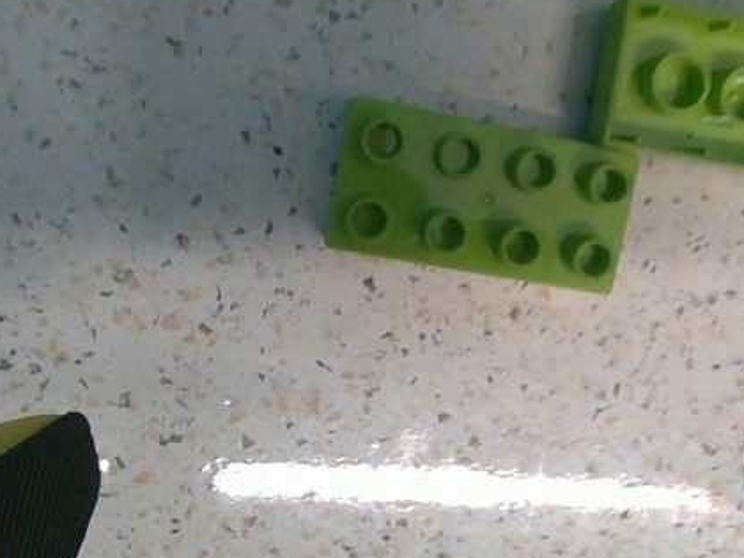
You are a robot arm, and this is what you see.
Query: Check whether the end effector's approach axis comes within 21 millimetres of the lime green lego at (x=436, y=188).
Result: yep
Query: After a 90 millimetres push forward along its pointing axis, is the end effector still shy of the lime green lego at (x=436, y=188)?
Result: nope
